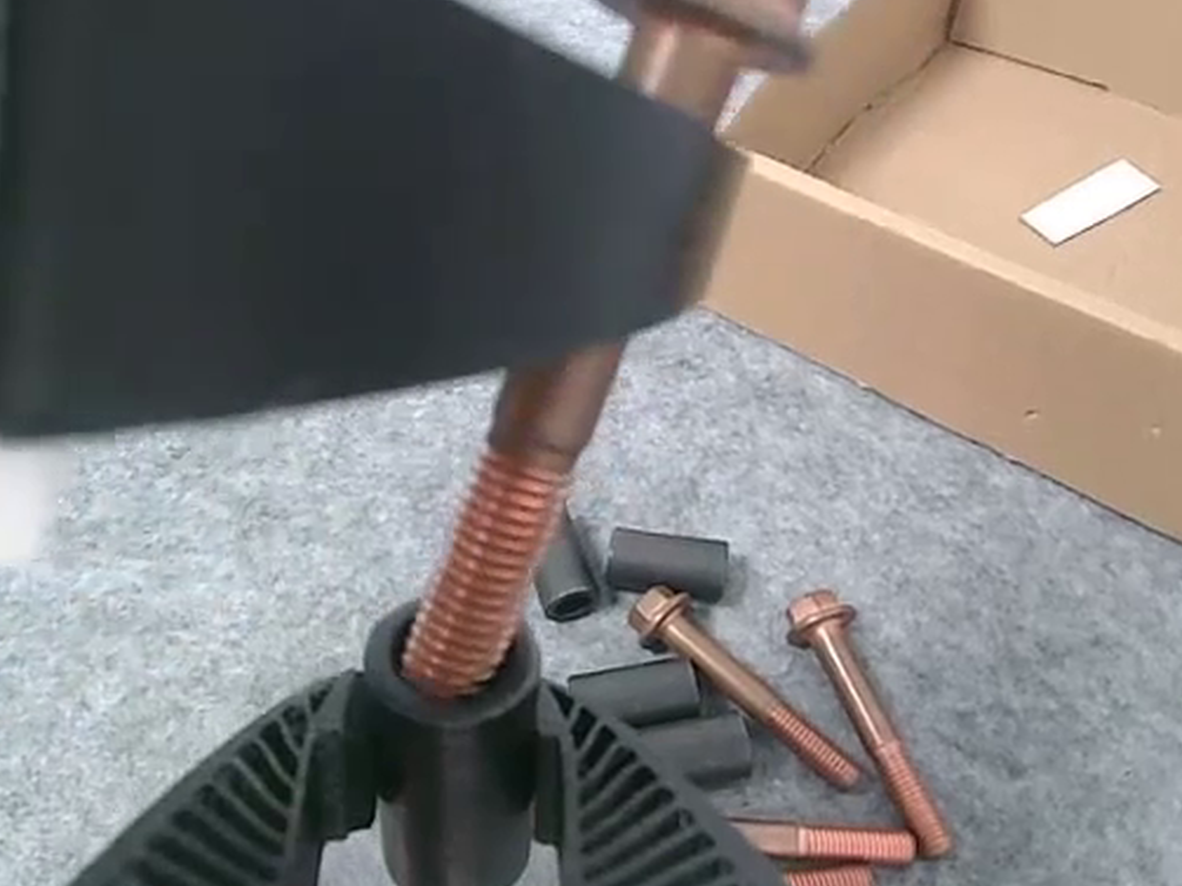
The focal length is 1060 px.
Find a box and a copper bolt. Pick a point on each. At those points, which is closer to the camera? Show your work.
Box: pixel (969, 90), depth ≈ 42.0 cm
Copper bolt: pixel (816, 619), depth ≈ 29.4 cm
Comparison: 29.4 < 42.0
Closer: copper bolt
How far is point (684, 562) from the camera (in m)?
0.305
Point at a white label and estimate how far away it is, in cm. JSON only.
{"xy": [1110, 191], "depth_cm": 38.4}
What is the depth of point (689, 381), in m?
0.359
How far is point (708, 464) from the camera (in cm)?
34.1
